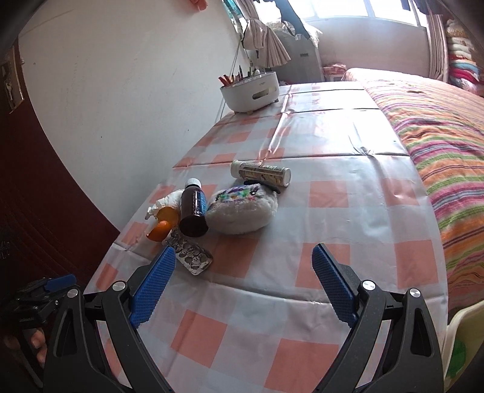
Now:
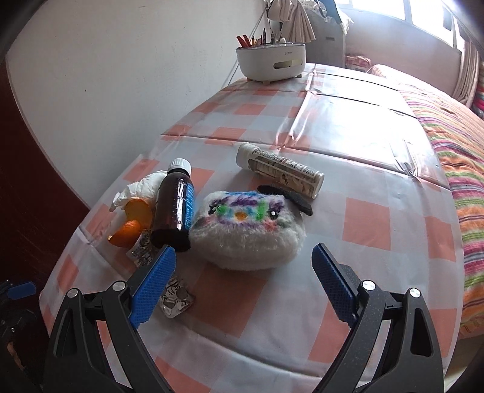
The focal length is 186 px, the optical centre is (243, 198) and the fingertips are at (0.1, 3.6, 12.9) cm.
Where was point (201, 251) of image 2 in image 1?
[215, 225]
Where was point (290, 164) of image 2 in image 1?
[266, 167]
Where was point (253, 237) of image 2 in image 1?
[241, 205]
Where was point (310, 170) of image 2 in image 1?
[279, 167]
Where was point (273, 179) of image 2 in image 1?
[256, 179]
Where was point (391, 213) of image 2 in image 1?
[348, 184]
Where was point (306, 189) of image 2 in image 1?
[278, 180]
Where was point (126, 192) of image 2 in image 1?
[157, 204]
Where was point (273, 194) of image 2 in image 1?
[252, 184]
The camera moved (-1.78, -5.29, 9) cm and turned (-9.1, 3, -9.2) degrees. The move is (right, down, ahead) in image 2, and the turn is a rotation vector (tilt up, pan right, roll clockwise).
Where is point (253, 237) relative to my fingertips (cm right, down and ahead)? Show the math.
In image 1: (241, 205)
Lens distortion: small
With the camera's turn undone = (241, 205) rotated by (9.1, -3, 9.2) degrees = (233, 174)
Parallax in y = 174 − 237 = -63 px
Pixels from centre = 174 − 198 = -24 px
Depth = (focal length × move down − pixels from centre × move ahead) / parallax = (186 × (-5.29) − (-24) × 9) / (-63) = (-983.94 − (-216)) / (-63) = -767.94 / (-63) = 12.2 cm
Right of the camera = (x − centre x) × depth / focal length = (253 − 243) × 12.2 / 186 = 0.7 cm
Down from the camera = (y − centre y) × depth / focal length = (237 − 198) × 12.2 / 186 = 2.6 cm
Offset = (right, down, depth) − fingertips = (0.7, 2.6, 12.2) − (0.1, 3.6, 12.9) = (0.6, -1.0, -0.7) cm
Between the fingers? maybe
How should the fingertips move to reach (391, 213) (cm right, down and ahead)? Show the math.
In image 1: (348, 184)
Lens distortion: too large to triangulate
Estimated depth ≈ 15.6 cm
Right of the camera ≈ 16.3 cm
Down from the camera ≈ 1.7 cm
Offset = (right, down, depth) − fingertips = (16.3, 1.7, 15.6) − (0.1, 3.6, 12.9) = (16.2, -1.9, 2.7) cm
Between the fingers? no
